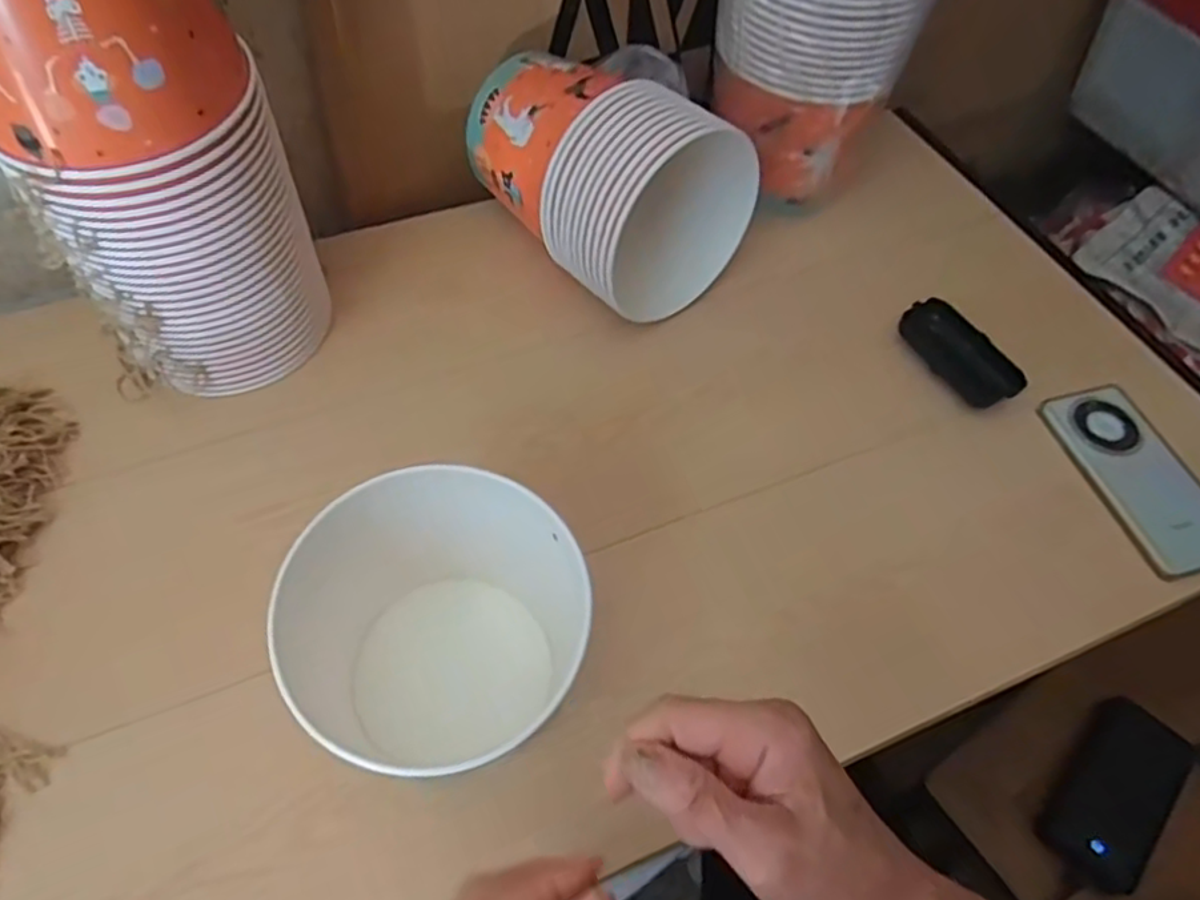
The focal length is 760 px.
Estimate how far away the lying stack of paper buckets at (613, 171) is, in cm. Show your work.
Endpoints: (490, 73), (728, 264)
Physical span: about 25.7 cm
Span in the image = sqrt((728 - 490)^2 + (264 - 73)^2) = 305 px
Distance = focal length * physical span / span in the image = 760 * 25.7 / 305 = 64.0 cm
